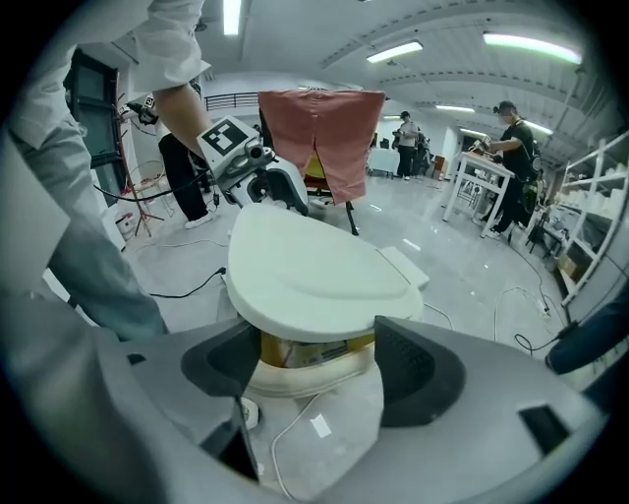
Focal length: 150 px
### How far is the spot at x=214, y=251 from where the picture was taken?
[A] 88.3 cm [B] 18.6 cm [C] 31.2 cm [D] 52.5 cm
A

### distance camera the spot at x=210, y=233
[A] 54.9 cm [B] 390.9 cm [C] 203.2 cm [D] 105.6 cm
D

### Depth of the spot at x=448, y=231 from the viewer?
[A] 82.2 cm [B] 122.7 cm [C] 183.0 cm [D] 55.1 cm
B

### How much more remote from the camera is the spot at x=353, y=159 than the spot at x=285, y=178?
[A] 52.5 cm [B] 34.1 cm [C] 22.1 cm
A

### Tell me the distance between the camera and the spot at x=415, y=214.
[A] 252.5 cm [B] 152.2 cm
B

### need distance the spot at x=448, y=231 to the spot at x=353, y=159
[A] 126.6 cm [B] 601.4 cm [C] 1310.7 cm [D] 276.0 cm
A

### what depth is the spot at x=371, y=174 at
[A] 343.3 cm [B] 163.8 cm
A

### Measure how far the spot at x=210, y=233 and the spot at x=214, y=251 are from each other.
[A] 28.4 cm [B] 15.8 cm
A

